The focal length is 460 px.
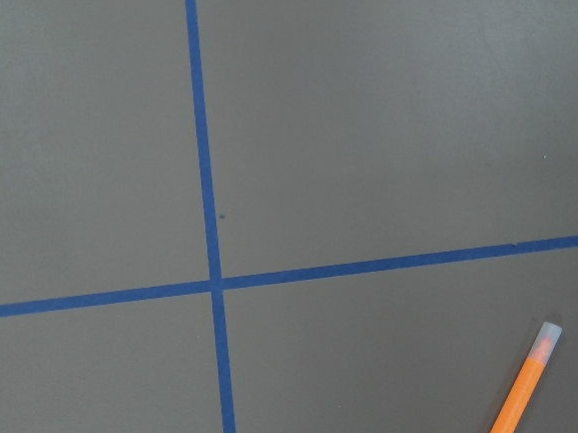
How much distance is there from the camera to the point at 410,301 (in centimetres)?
40.7

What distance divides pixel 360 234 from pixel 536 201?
168 mm

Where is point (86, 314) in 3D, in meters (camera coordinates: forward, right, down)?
(0.396, -0.172, 0.083)

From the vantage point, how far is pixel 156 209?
1.360 ft

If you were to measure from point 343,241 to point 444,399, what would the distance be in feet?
0.53

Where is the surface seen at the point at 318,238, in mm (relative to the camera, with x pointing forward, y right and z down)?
(415, 26, 19)

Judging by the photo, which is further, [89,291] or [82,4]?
[82,4]

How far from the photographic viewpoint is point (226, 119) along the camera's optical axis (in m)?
0.43

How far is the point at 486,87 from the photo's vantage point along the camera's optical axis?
448 millimetres

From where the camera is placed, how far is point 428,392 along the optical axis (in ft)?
1.29

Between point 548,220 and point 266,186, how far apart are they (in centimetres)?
26.0

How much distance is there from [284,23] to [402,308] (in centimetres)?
29.0

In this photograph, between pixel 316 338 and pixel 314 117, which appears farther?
pixel 314 117

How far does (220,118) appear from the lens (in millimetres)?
433

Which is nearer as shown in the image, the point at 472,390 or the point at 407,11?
the point at 472,390

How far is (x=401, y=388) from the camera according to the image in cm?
39.3

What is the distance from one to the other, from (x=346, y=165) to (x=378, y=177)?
0.03 metres

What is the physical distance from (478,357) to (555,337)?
0.218ft

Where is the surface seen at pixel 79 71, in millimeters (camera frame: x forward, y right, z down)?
(436, -195, -135)

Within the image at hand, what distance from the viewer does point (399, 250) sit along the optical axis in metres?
0.41

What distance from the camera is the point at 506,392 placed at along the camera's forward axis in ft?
1.29
